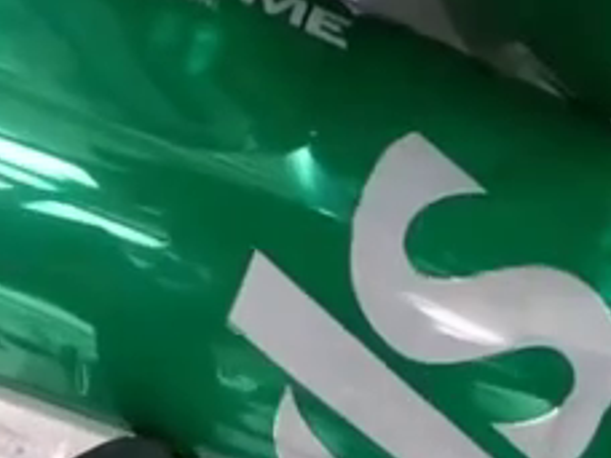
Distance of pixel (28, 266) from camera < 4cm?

nope

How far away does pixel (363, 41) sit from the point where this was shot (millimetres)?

91mm

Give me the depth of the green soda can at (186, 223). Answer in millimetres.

85mm

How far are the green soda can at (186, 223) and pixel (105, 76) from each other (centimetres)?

1.6cm

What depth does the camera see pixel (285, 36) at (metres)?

0.088m

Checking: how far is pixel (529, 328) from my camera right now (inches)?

3.4in

